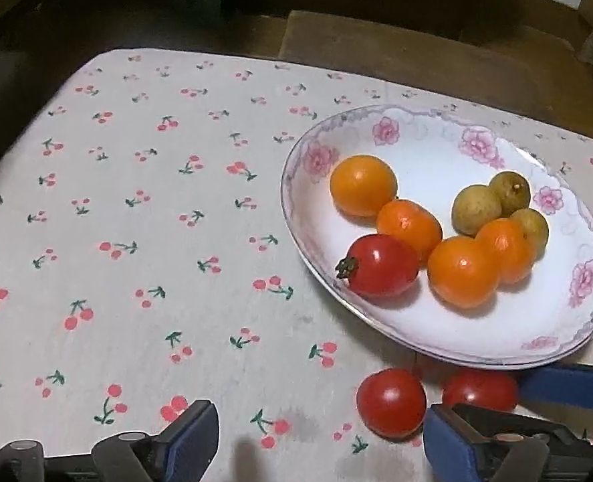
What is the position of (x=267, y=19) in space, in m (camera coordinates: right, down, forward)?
(-0.070, -0.497, 1.040)

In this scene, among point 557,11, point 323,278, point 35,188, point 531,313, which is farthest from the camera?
point 557,11

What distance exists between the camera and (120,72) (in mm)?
360

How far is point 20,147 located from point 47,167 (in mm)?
34

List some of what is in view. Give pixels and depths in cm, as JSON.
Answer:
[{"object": "round tomato", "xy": [391, 404], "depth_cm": 18.5}]

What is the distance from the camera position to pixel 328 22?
0.496m

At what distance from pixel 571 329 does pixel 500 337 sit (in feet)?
0.119

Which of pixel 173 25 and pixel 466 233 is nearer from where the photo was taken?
pixel 466 233

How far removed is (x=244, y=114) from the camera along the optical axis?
33.8 centimetres

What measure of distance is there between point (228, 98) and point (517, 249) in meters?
0.221

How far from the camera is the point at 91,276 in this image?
23.0 centimetres

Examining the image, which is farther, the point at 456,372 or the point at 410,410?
the point at 456,372

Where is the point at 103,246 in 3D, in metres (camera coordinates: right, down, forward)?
(-0.099, 0.001, 0.243)

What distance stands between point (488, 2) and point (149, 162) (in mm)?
1376

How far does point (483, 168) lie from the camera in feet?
1.008

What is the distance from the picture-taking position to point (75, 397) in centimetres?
18.8

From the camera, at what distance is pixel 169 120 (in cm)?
32.4

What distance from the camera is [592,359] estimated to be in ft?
0.770
